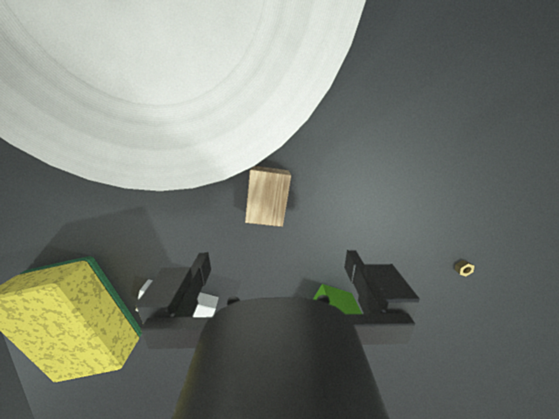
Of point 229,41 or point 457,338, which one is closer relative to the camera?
point 229,41

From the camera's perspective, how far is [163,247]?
7.27 inches

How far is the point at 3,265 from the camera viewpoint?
18.3cm

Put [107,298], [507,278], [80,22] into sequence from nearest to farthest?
1. [80,22]
2. [107,298]
3. [507,278]

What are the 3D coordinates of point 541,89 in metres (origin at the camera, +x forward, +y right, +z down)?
(0.152, 0.191, -0.087)

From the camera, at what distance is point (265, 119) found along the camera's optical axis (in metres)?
0.135

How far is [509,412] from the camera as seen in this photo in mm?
323

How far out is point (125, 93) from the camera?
0.136 m

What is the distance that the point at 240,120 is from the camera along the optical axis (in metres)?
0.138

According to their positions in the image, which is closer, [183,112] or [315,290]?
[183,112]

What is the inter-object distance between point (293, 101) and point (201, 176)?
0.078m

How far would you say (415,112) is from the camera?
0.154 m

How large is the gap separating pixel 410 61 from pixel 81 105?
218 mm

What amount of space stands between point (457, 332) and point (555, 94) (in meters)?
0.247

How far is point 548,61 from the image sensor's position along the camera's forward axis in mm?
146

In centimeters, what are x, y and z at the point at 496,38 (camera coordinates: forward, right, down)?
(13.9, 14.4, -11.3)

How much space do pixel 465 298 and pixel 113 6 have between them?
0.382m
